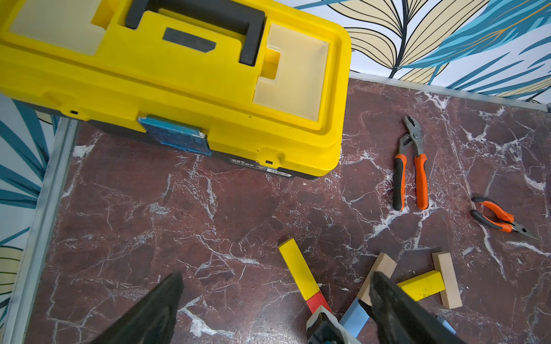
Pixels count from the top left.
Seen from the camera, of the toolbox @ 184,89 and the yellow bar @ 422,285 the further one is the yellow bar.
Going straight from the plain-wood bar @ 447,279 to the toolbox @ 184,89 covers 52.7 cm.
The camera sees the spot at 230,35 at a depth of 20.9 cm.
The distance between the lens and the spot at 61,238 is 28.7 cm.
